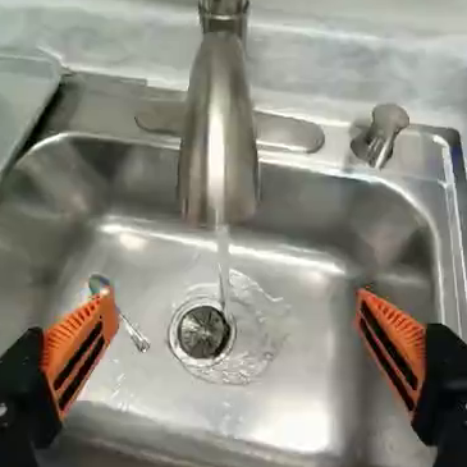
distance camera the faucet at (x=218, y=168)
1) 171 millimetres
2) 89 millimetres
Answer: 1)
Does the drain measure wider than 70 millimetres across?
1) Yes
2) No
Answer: 1)
